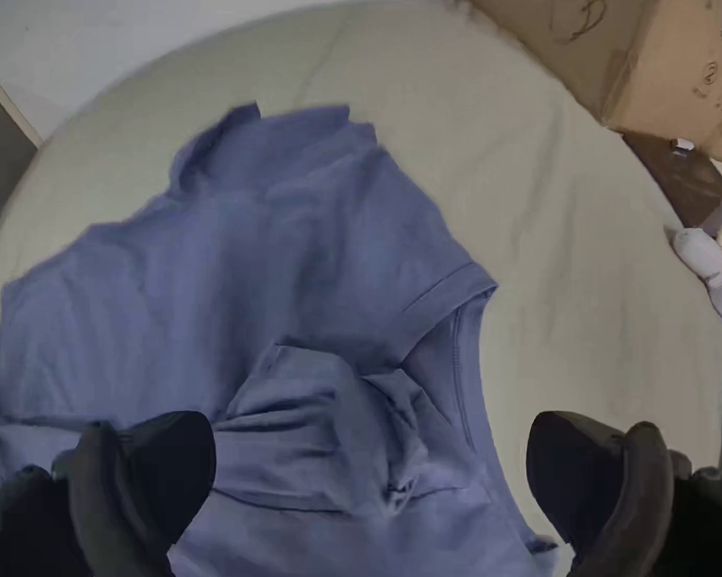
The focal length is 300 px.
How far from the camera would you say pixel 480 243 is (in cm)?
19.9

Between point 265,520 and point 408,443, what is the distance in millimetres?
101

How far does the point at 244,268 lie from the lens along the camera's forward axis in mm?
205

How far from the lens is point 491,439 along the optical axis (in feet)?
0.490

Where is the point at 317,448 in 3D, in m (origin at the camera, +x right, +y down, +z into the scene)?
(-0.025, 0.093, 0.156)

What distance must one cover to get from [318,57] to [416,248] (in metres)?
0.355

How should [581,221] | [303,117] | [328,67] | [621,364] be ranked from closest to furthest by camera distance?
1. [621,364]
2. [581,221]
3. [303,117]
4. [328,67]

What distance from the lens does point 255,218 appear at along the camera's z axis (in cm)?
21.8

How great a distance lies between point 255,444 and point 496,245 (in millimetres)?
208

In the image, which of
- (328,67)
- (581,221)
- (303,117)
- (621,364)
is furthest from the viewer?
(328,67)

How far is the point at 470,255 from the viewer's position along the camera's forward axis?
19.6cm

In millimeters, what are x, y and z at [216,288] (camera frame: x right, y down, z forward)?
(-104, 1, 200)

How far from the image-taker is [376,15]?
41.8cm

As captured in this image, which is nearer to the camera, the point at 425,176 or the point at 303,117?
the point at 425,176

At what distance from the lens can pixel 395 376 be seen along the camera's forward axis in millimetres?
169

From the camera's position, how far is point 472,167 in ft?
0.747

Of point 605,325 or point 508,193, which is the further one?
point 508,193

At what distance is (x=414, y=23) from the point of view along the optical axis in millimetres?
386

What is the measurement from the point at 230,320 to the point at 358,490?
13.6 cm

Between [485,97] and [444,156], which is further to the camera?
[485,97]

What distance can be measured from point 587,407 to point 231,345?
0.786ft

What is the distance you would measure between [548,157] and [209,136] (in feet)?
1.120

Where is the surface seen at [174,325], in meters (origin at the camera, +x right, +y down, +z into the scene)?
(-0.141, 0.029, 0.196)
